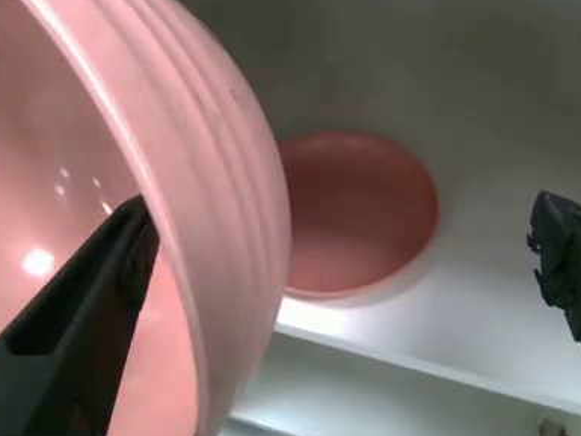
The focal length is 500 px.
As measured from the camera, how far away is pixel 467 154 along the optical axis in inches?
16.21

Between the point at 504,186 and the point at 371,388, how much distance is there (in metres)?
0.31

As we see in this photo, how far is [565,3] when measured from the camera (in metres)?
0.54

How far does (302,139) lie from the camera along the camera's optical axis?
0.42m

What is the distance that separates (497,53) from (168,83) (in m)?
0.49

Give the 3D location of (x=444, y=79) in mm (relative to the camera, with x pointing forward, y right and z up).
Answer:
(482, 154, 138)

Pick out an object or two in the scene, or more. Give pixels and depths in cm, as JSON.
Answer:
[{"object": "small pink dish", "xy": [356, 211], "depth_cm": 38.0}]

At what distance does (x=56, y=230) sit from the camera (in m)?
0.20

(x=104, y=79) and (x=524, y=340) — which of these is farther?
(x=524, y=340)

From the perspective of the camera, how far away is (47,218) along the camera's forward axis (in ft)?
0.65

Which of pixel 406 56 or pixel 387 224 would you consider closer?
pixel 387 224

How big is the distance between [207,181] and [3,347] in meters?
0.04

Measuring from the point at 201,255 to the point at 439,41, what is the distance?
19.91 inches

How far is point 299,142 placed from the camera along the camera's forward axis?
1.376ft

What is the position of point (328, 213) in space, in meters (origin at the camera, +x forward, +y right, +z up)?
(0.382, 0.030, 0.003)

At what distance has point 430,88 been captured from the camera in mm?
476

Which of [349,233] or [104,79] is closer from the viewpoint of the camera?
[104,79]

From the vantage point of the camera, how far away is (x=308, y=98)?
1.588 ft
